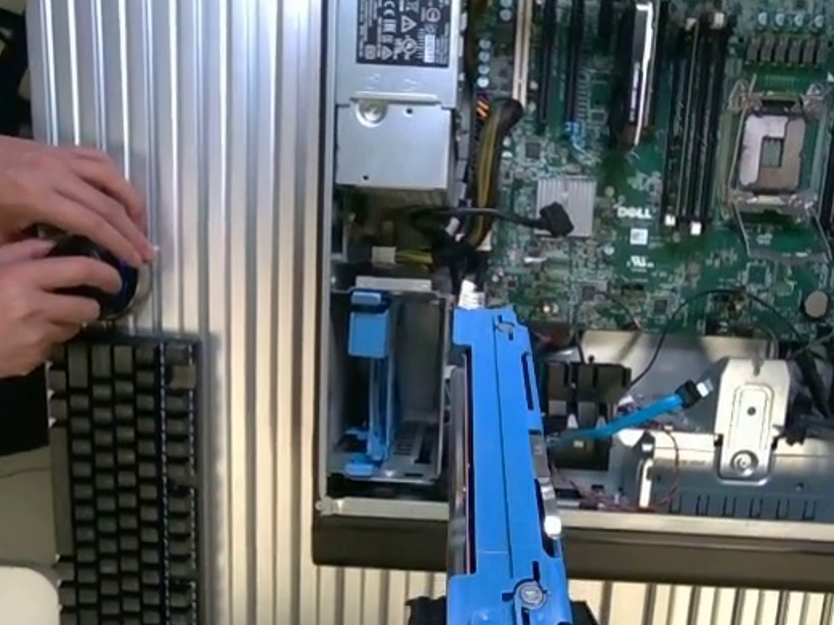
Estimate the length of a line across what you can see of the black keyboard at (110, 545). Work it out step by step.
Physical size ≈ 12.2 cm
Edge pixels: (58, 547), (196, 544)
Size in pixels = √((196 − 58)² + (547 − 544)²) = 138 px
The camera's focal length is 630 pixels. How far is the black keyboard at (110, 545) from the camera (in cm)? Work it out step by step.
Depth = focal length × physical size / size in pixels = 630 × 12.2 / 138 = 55.7 cm
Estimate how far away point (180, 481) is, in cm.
52.9
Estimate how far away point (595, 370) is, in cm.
44.1
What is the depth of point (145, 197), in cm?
52.5
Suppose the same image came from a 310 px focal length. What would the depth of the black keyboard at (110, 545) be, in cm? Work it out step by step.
Depth = focal length × physical size / size in pixels = 310 × 12.2 / 138 = 27.4 cm
